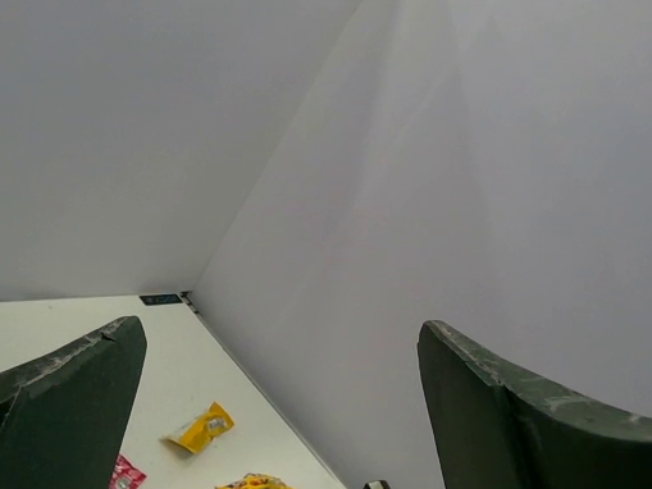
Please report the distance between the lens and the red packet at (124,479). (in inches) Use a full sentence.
Relative to the camera, the red packet at (124,479) sits at a depth of 27.0 in.
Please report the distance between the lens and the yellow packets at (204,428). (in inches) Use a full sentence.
Relative to the camera, the yellow packets at (204,428) sits at a depth of 32.3 in.
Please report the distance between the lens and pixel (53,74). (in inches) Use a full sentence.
Relative to the camera, pixel (53,74) sits at a depth of 26.6 in.
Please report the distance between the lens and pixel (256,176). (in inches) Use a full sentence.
Relative to the camera, pixel (256,176) sits at a depth of 43.9 in.
